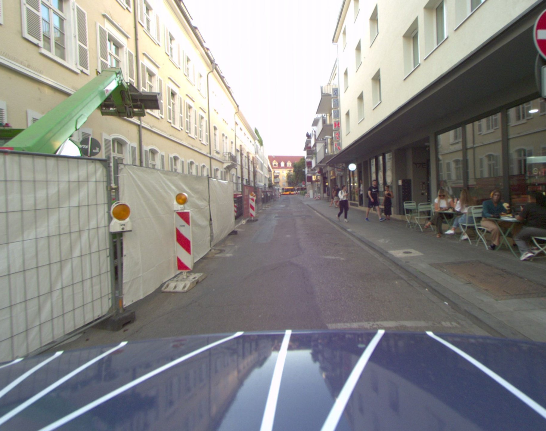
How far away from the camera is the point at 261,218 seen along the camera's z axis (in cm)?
1766

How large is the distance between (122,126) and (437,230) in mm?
12320

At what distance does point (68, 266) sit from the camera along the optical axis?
118 inches

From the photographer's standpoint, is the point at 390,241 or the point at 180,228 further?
the point at 390,241

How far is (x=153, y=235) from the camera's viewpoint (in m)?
4.29

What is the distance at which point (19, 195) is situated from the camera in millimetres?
2549

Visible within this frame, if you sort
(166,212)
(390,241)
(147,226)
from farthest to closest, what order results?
(390,241) > (166,212) > (147,226)

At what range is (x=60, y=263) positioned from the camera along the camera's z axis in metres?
2.90

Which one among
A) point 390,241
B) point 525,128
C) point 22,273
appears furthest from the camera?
point 525,128

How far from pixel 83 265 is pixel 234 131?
1347 inches

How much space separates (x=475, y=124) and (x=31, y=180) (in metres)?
8.47

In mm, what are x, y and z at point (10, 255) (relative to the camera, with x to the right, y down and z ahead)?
(-2263, 334, 2556)

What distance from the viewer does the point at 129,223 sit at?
3.68m

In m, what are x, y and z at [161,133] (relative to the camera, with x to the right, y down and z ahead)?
(-6.03, -4.53, 15.02)

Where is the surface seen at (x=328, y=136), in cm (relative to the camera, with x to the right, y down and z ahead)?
(603, -849, 2850)

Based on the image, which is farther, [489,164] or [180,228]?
[489,164]

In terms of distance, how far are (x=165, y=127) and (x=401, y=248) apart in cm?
1402

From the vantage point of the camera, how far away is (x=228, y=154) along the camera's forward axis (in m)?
31.9

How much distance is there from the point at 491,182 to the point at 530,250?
4422mm

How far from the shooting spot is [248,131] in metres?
49.3

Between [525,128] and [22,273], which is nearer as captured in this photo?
[22,273]

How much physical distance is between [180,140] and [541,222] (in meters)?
17.6

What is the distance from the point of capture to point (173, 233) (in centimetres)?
470
